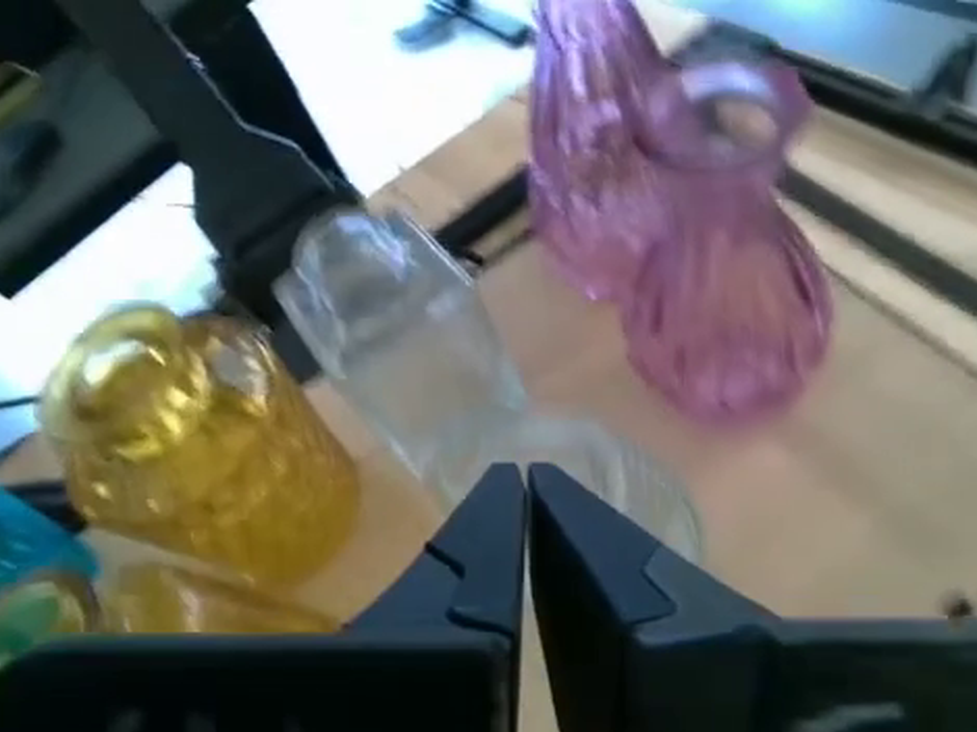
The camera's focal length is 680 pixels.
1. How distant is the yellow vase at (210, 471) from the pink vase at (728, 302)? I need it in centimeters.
14.8
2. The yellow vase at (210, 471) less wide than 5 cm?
no
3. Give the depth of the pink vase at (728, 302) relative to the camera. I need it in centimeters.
17.6
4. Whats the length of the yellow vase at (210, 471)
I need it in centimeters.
10.4
